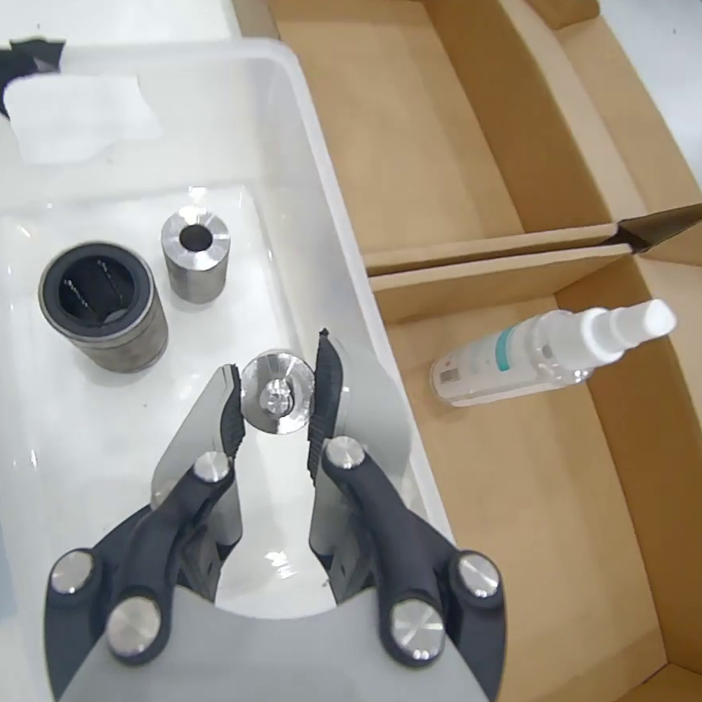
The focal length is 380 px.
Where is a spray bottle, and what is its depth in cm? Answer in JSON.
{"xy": [535, 351], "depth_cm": 18.4}
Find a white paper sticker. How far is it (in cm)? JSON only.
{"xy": [75, 123], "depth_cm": 19.6}
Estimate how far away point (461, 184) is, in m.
0.32
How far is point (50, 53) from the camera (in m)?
0.16
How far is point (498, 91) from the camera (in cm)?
31.3
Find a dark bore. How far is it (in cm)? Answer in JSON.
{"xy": [196, 238], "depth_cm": 21.5}
